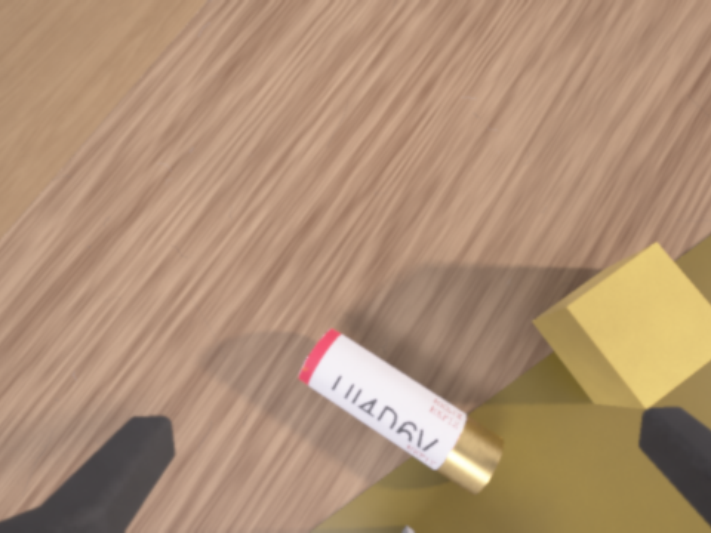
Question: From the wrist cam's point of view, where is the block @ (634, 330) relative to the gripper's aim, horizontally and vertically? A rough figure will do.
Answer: Right: 7 centimetres, up: 1 centimetre.

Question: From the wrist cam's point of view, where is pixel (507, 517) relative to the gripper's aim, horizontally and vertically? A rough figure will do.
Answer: Right: 4 centimetres, down: 6 centimetres.

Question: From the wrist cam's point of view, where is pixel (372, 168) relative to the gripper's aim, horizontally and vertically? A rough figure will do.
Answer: Left: 1 centimetre, up: 5 centimetres.

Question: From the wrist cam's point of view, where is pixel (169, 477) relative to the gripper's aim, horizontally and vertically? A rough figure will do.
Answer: Left: 8 centimetres, down: 5 centimetres.

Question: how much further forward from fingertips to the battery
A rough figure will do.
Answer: 5 centimetres.

